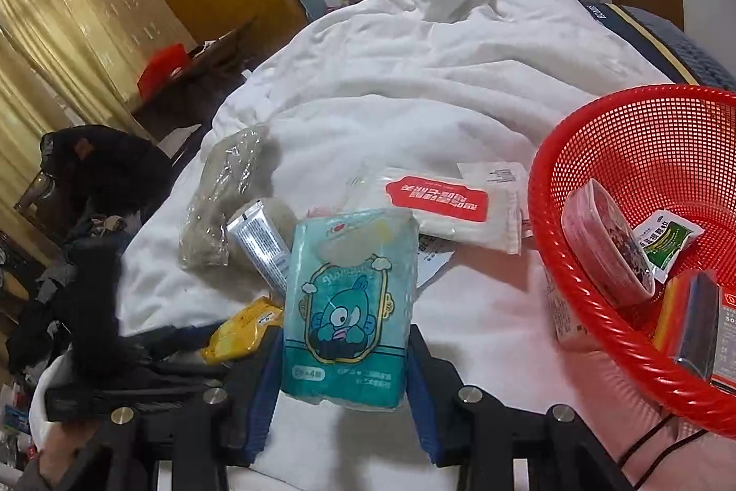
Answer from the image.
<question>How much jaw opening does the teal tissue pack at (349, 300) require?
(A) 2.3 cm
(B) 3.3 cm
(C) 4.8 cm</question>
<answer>(C)</answer>
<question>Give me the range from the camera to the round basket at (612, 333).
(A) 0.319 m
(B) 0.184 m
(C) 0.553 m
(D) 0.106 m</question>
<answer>(D)</answer>
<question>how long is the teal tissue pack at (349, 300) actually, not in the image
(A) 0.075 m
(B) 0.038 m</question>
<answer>(A)</answer>
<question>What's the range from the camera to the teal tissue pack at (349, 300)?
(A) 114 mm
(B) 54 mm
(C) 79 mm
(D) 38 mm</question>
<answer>(A)</answer>
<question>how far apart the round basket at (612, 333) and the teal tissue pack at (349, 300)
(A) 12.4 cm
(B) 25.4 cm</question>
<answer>(A)</answer>
